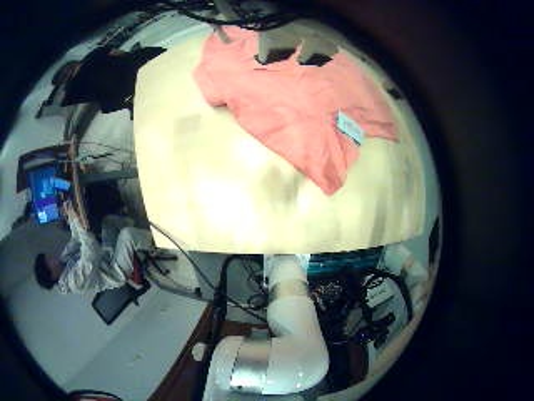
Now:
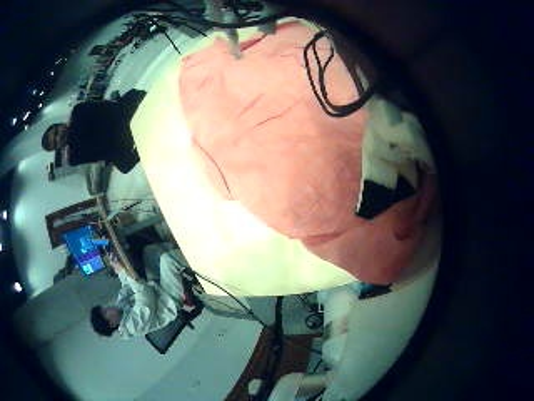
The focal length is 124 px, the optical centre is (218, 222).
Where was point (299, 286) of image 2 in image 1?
[248, 245]
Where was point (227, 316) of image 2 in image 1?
[174, 292]
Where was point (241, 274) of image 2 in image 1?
[195, 224]
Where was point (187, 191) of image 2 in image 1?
[168, 132]
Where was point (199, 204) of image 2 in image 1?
[174, 146]
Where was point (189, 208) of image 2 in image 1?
[164, 148]
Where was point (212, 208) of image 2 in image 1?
[186, 150]
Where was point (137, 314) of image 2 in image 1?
[79, 268]
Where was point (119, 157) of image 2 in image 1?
[109, 102]
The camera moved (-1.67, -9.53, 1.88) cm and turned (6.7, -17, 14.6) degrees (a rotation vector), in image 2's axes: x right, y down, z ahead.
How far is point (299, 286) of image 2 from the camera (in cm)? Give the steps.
Same point in image 1: (248, 245)
Lens distortion: too large to triangulate
Estimated depth ≈ 24.6 cm
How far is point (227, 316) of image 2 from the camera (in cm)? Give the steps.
Same point in image 1: (174, 292)
Lens distortion: too large to triangulate
Estimated depth ≈ 161.3 cm
